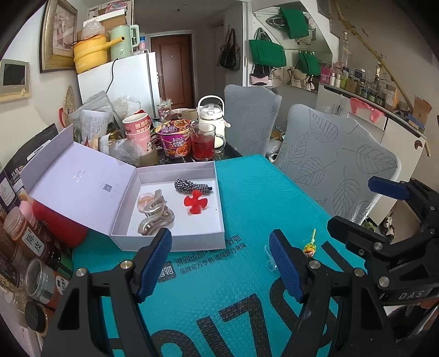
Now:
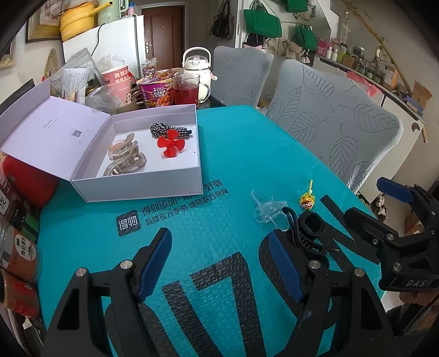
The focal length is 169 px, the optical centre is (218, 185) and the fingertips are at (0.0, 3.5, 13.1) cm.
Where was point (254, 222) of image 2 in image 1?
[267, 271]
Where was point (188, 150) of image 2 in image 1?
[210, 207]
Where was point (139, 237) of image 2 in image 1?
[175, 284]
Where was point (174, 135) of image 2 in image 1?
[198, 195]
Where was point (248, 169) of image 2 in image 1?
[262, 224]
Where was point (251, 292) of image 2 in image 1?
[263, 321]
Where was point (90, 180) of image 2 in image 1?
[129, 236]
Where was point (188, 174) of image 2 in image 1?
[213, 231]
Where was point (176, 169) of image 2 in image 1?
[202, 226]
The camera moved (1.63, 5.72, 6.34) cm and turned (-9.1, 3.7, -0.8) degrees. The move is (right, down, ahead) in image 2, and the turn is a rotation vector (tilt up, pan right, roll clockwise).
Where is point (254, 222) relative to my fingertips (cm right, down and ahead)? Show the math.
In image 1: (267, 271)
Lens distortion: too large to triangulate
Estimated depth ~ 23.3 cm
Right of the camera ~ 5.2 cm
Down from the camera ~ 5.3 cm
Offset = (right, down, depth) - fingertips = (5.2, 5.3, 23.3) - (0.0, 3.5, 13.1) = (5.2, 1.8, 10.2) cm
Would closing now pinch that exact spot? no
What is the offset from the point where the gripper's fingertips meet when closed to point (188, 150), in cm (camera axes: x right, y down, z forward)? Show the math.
In image 1: (210, 207)
Lens distortion: small
With the camera's turn undone = (210, 207) rotated by (9.1, -3.7, 0.8) degrees = (199, 180)
Parallax in y = 180 - 150 = 30 px
Pixels from centre = 180 - 185 = -5 px
Depth = (focal length * move down - pixels from centre * move ahead) / parallax = (169 * 5.72 - (-5) * 6.34) / 30 = (966.68 - (-31.7)) / 30 = 998.38 / 30 = 33.3 cm
Right of the camera ~ -6.2 cm
Down from the camera ~ -7.2 cm
Offset = (right, down, depth) - fingertips = (-6.2, -7.2, 33.3) - (0.0, 3.5, 13.1) = (-6.2, -10.7, 20.2) cm
Would closing now pinch that exact spot? no
